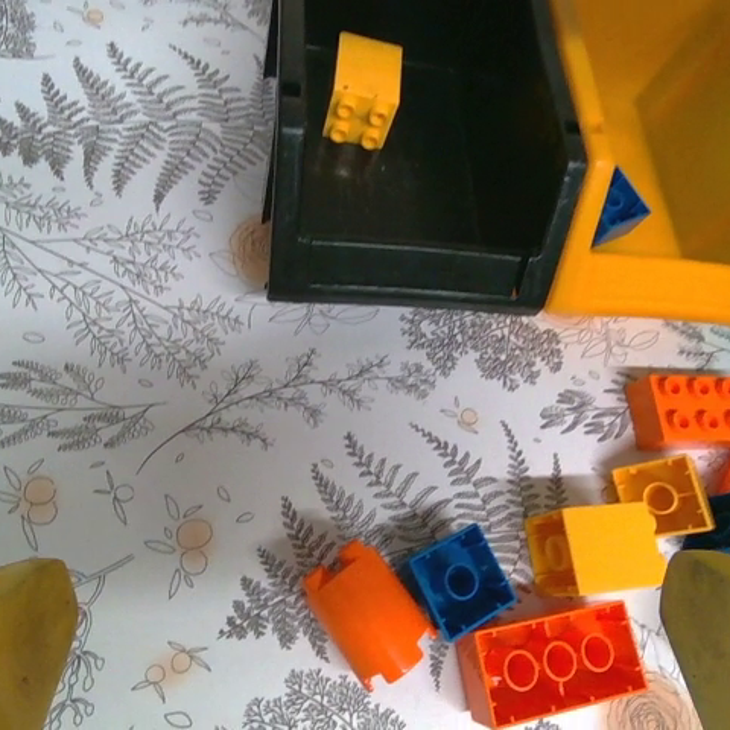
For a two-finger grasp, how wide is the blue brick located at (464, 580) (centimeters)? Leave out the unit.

3.3

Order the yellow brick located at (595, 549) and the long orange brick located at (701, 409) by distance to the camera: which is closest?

yellow brick

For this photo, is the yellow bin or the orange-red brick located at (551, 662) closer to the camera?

orange-red brick

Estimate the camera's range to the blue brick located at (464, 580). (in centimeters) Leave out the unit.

22.1

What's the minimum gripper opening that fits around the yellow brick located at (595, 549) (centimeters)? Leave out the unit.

3.2

